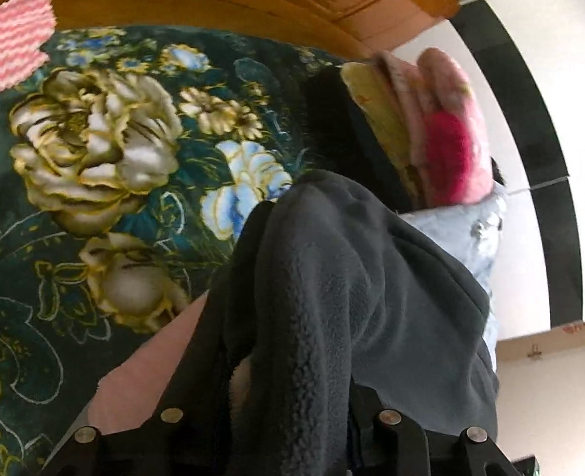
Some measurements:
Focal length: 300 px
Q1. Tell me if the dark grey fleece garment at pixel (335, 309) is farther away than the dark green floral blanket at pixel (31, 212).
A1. no

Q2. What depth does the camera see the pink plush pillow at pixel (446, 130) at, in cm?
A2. approx. 41.5 centimetres

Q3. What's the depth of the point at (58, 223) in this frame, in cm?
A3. approx. 20.6 centimetres

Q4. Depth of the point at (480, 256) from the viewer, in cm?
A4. approx. 51.4 centimetres

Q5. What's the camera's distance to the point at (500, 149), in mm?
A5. approx. 1269 millimetres

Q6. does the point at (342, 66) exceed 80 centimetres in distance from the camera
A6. no

